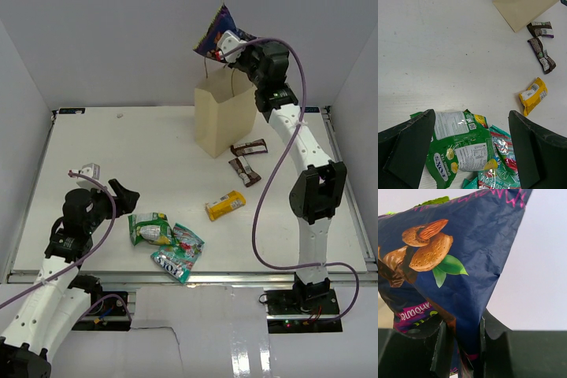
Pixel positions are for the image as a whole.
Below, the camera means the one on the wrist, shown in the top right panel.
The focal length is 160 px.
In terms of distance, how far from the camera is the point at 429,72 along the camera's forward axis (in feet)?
1.020

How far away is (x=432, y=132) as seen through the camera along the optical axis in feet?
0.473

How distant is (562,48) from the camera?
598 millimetres

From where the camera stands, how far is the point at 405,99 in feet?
0.914

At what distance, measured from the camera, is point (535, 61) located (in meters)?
0.490

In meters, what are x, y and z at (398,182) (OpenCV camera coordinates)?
(-0.041, 0.049, 0.085)

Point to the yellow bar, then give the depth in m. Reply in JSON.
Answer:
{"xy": [533, 95], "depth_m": 0.414}

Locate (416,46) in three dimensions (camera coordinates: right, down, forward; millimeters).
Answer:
(-111, -95, 310)

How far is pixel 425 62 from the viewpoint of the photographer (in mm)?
311

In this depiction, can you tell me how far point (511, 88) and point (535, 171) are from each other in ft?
1.131

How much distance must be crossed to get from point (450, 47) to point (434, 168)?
24.5 cm

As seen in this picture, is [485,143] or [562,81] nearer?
[485,143]

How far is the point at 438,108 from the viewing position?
0.995ft

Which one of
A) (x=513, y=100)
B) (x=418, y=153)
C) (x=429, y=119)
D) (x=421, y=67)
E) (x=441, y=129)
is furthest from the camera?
(x=513, y=100)

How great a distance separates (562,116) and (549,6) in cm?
33.2

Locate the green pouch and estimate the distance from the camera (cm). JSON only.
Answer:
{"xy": [457, 145], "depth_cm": 25.0}

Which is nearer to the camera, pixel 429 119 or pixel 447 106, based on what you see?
pixel 429 119

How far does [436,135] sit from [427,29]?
0.730 ft

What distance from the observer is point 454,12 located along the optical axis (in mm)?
375
